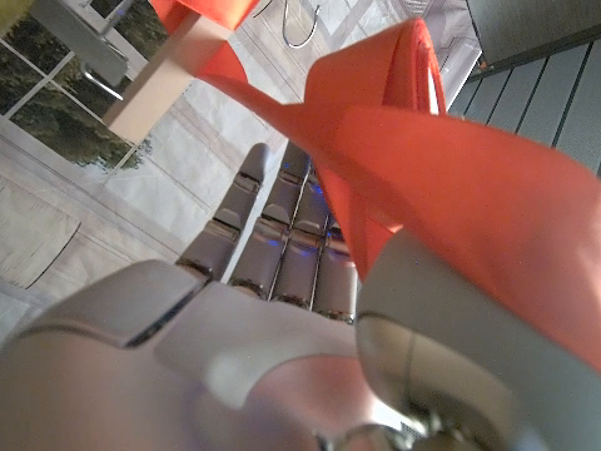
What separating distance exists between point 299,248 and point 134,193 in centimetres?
47.4

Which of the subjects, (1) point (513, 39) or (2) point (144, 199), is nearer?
(2) point (144, 199)

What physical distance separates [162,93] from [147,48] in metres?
0.33

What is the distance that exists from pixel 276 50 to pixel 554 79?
1.88 meters

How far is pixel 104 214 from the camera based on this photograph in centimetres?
47.6

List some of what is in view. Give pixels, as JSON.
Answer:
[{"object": "wide ribbon band", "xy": [412, 163]}]

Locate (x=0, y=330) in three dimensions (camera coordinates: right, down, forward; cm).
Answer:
(-43.5, 14.2, 42.7)

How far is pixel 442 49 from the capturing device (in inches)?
34.00

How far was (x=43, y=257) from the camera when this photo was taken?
0.44m

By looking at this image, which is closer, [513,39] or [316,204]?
[316,204]

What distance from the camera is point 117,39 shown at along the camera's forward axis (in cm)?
46.9

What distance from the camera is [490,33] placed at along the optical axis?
71.44 inches

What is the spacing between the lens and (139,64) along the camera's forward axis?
19.13 inches

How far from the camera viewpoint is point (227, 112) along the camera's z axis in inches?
22.00

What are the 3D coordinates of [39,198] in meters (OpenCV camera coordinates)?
(-0.384, -0.036, 0.436)

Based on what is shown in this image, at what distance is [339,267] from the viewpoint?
11.8 cm

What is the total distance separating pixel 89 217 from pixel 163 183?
11.9cm

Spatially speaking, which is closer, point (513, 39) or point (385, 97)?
point (385, 97)
